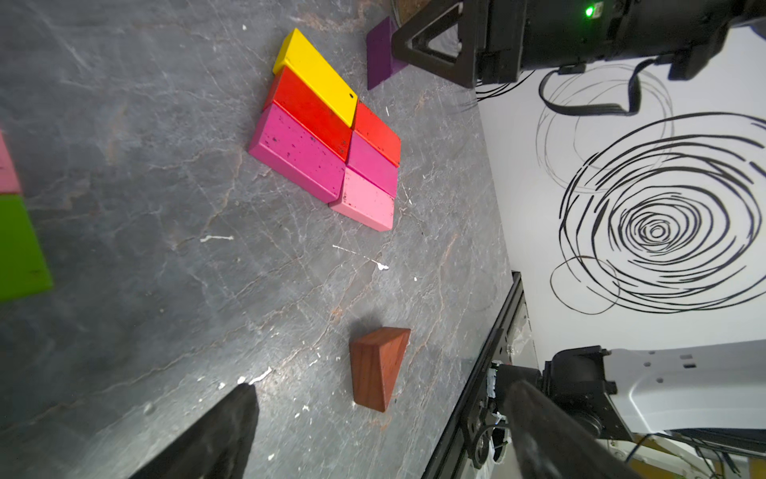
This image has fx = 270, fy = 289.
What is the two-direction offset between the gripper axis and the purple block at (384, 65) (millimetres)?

4mm right; 113mm up

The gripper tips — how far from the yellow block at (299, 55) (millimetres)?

approx 191mm

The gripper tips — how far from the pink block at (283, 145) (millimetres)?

approx 134mm

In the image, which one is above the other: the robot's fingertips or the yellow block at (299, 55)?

the yellow block at (299, 55)

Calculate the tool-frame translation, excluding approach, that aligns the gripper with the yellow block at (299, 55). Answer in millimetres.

53mm left; 111mm up

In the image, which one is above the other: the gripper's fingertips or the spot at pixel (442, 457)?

the gripper's fingertips

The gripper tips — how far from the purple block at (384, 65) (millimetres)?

approx 254mm

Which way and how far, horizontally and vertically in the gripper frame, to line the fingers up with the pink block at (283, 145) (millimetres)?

57mm left; 64mm up

